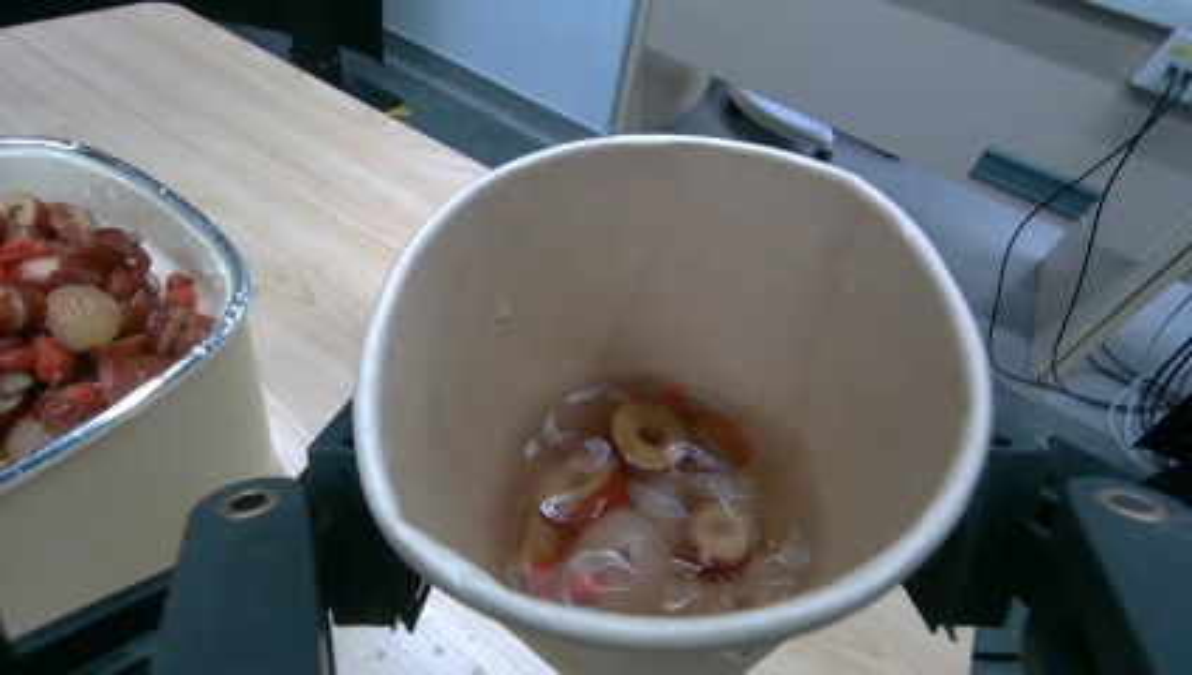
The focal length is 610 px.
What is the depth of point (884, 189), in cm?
183.9
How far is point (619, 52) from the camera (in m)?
1.480
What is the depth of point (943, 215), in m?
1.795
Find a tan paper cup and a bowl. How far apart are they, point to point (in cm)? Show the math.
Tan paper cup: at (707, 260), depth ≈ 11.2 cm
Bowl: at (102, 493), depth ≈ 15.9 cm
Gap in the image plane ≈ 15.9 cm
Depth gap = 15.9 - 11.2 = 4.7 cm
Distance = √(gap in the image plane² + depth gap²) = √(15.9² + 4.7²) = 16.6 cm
